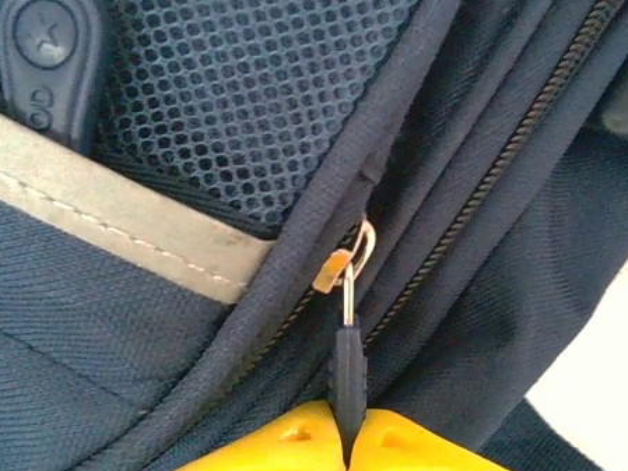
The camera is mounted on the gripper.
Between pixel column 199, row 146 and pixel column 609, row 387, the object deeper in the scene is pixel column 609, row 387.
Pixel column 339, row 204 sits 9 centimetres from the camera.
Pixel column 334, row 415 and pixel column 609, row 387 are 10 centimetres apart.
